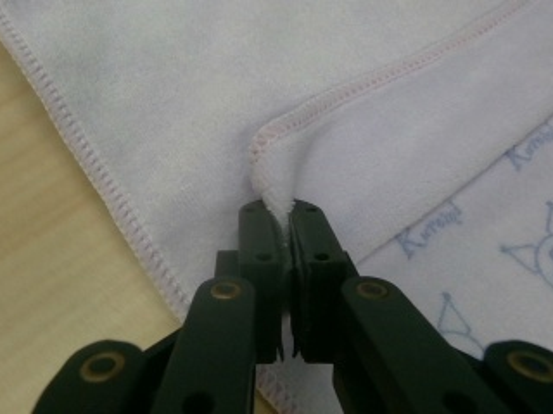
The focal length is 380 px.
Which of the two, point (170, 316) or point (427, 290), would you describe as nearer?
point (170, 316)

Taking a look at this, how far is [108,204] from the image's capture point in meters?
0.103

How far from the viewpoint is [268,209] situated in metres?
0.107

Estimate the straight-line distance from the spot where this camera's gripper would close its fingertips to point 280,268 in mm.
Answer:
35

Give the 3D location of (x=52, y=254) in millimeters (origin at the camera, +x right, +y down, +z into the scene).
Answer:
(-73, 16, 115)

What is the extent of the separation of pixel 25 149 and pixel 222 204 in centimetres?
7.1

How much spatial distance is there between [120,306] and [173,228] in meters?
0.028

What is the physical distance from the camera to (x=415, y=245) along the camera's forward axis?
127 millimetres

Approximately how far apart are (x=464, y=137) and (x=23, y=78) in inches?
6.37

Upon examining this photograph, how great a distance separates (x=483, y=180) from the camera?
14.8 centimetres

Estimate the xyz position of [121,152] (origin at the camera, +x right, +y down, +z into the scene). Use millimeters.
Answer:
(-48, -17, 111)

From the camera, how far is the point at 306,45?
0.513ft

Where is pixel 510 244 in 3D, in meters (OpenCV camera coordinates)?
(0.081, 0.013, 0.138)

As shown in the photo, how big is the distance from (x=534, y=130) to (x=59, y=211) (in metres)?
0.192

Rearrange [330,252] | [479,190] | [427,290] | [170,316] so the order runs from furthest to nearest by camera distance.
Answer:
[479,190], [427,290], [170,316], [330,252]

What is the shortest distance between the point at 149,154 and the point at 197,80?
3.6 cm

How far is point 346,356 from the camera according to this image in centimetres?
7.3

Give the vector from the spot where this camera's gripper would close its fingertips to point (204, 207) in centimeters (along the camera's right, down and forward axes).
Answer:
(-2.2, -0.6, 0.0)

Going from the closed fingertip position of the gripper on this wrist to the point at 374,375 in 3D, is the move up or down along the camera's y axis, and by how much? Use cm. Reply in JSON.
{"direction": "down", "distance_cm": 1.9}

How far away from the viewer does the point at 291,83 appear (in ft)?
0.475

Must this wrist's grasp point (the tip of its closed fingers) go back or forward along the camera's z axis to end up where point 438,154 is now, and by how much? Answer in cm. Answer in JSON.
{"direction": "forward", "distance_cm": 3.3}

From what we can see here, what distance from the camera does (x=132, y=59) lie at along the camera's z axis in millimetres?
125

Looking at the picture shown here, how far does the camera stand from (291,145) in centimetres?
12.5

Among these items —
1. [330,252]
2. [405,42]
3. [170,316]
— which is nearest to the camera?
[330,252]

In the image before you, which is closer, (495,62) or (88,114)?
(88,114)

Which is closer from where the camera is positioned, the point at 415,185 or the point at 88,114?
the point at 88,114
